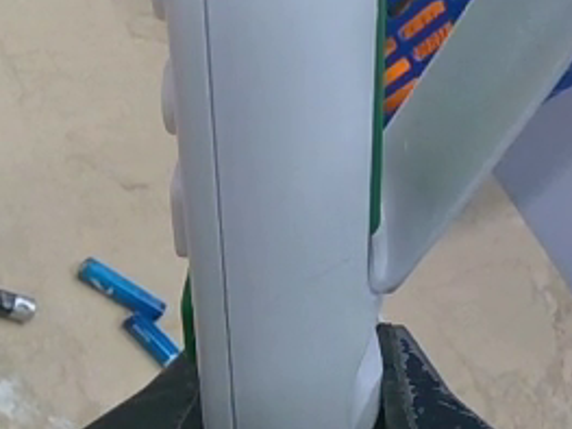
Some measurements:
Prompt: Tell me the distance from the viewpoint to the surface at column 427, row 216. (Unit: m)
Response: Close to 0.092 metres.

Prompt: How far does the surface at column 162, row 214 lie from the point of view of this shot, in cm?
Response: Looks like 45.3 centimetres.

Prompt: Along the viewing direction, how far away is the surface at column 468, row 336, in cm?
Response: Estimated at 59.1 centimetres.

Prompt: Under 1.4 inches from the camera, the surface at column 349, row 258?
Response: No

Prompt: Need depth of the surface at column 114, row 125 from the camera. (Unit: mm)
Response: About 467 millimetres from the camera.

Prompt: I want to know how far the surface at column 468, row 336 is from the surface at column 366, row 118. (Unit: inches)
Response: About 21.1 inches apart.

